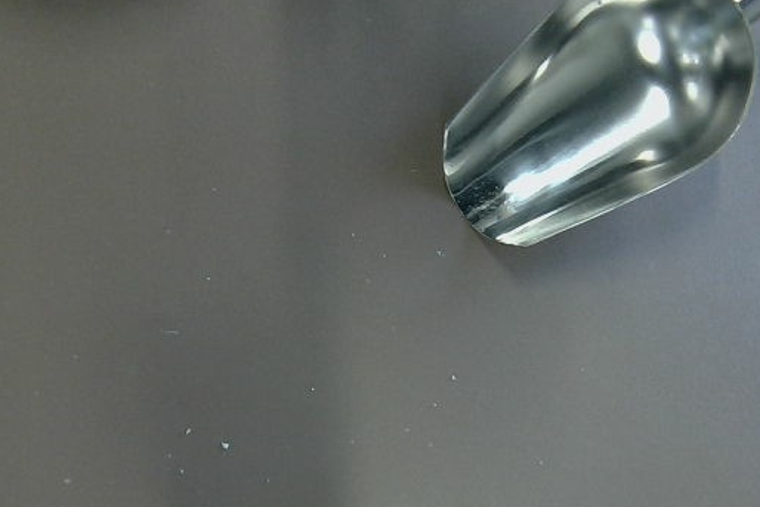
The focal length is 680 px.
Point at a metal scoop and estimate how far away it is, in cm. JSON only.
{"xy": [601, 113], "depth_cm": 31.7}
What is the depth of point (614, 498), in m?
0.347
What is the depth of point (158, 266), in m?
0.340
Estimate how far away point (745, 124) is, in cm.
34.8
